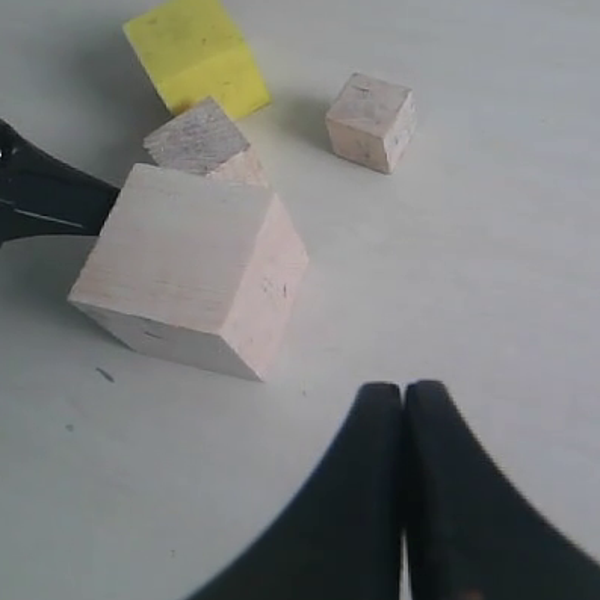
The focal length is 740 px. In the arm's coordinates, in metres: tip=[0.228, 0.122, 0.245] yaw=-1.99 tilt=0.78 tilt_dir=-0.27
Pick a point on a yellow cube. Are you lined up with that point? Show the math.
Yellow cube: pixel (195, 56)
Spot straight below the gripper: (463, 524)
Offset right in the picture ~ -0.151 m
Offset up in the picture ~ 0.260 m
Picture right, in the arm's axes = (cos(yaw), sin(yaw)) = (cos(-1.99), sin(-1.99)) = (-0.407, -0.913)
Picture up, in the arm's axes = (-sin(yaw), cos(yaw)) = (0.913, -0.407)
Move = offset right * picture right + offset up * picture up = -0.151 * (-0.407, -0.913) + 0.260 * (0.913, -0.407) = (0.299, 0.032) m
Target = tip + move = (0.228, 0.122) + (0.299, 0.032) = (0.527, 0.154) m
Distance to move = sqrt(0.299**2 + 0.032**2) = 0.301 m
Lined up (within 0.02 m)? 0.301 >= 0.02, so no
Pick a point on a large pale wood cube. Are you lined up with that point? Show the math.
Large pale wood cube: pixel (192, 271)
Spot straight below the gripper: (463, 524)
Offset right in the picture ~ -0.123 m
Offset up in the picture ~ 0.108 m
Picture right, in the arm's axes = (cos(yaw), sin(yaw)) = (cos(-1.99), sin(-1.99)) = (-0.407, -0.913)
Picture up, in the arm's axes = (-sin(yaw), cos(yaw)) = (0.913, -0.407)
Move = offset right * picture right + offset up * picture up = -0.123 * (-0.407, -0.913) + 0.108 * (0.913, -0.407) = (0.149, 0.068) m
Target = tip + move = (0.228, 0.122) + (0.149, 0.068) = (0.377, 0.190) m
Distance to move = sqrt(0.149**2 + 0.068**2) = 0.164 m
Lined up (within 0.02 m)? 0.164 >= 0.02, so no
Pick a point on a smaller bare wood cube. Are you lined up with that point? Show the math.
Smaller bare wood cube: pixel (200, 142)
Spot straight below the gripper: (463, 524)
Offset right in the picture ~ -0.139 m
Offset up in the picture ~ 0.197 m
Picture right, in the arm's axes = (cos(yaw), sin(yaw)) = (cos(-1.99), sin(-1.99)) = (-0.407, -0.913)
Picture up, in the arm's axes = (-sin(yaw), cos(yaw)) = (0.913, -0.407)
Move = offset right * picture right + offset up * picture up = -0.139 * (-0.407, -0.913) + 0.197 * (0.913, -0.407) = (0.236, 0.047) m
Target = tip + move = (0.228, 0.122) + (0.236, 0.047) = (0.464, 0.169) m
Distance to move = sqrt(0.236**2 + 0.047**2) = 0.241 m
Lined up (within 0.02 m)? 0.241 >= 0.02, so no
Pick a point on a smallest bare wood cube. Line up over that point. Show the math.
Smallest bare wood cube: pixel (371, 123)
Spot straight below the gripper: (463, 524)
Offset right in the picture ~ -0.046 m
Offset up in the picture ~ 0.217 m
Picture right, in the arm's axes = (cos(yaw), sin(yaw)) = (cos(-1.99), sin(-1.99)) = (-0.407, -0.913)
Picture up, in the arm's axes = (-sin(yaw), cos(yaw)) = (0.913, -0.407)
Move = offset right * picture right + offset up * picture up = -0.046 * (-0.407, -0.913) + 0.217 * (0.913, -0.407) = (0.217, -0.046) m
Target = tip + move = (0.228, 0.122) + (0.217, -0.046) = (0.445, 0.076) m
Distance to move = sqrt(0.217**2 + (-0.046)**2) = 0.222 m
Lined up already (within 0.02 m)? 0.222 >= 0.02, so no
